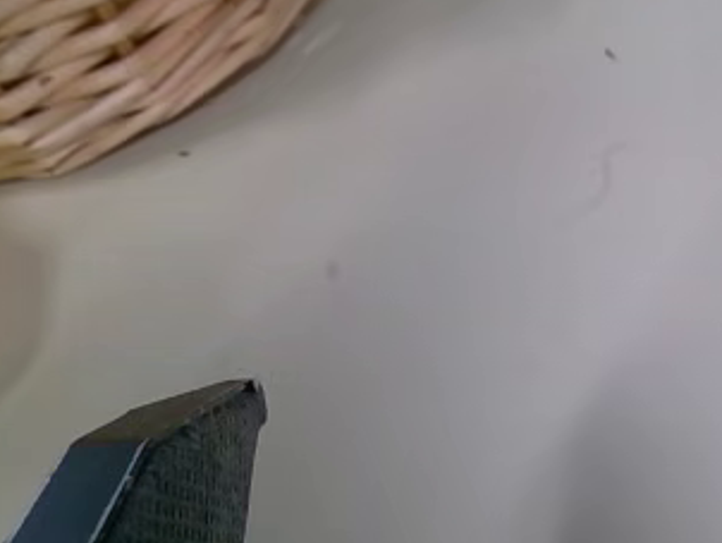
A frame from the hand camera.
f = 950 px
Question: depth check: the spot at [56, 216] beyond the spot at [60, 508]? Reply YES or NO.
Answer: YES.

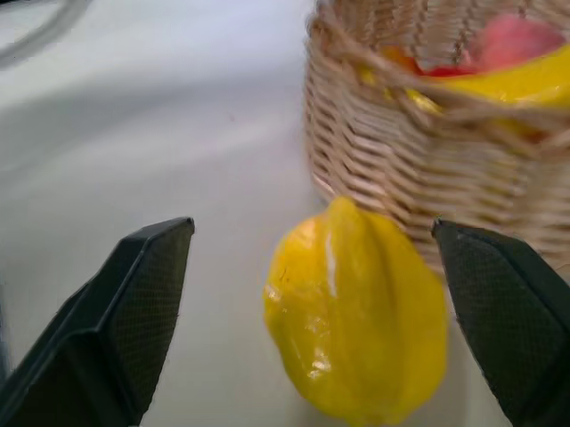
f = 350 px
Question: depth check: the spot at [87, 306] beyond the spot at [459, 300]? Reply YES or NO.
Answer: NO.

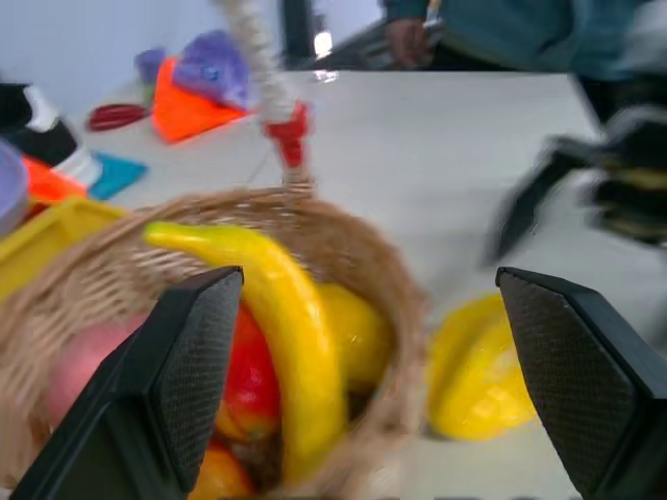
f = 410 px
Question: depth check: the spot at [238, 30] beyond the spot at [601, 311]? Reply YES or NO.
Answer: YES.

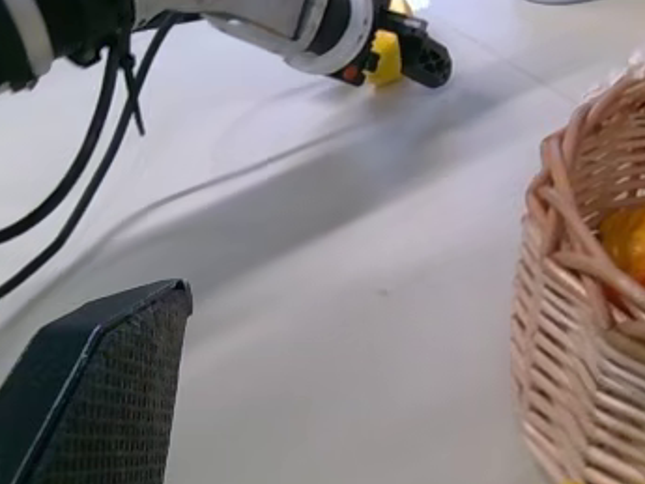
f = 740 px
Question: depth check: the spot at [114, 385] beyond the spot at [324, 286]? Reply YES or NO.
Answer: NO.

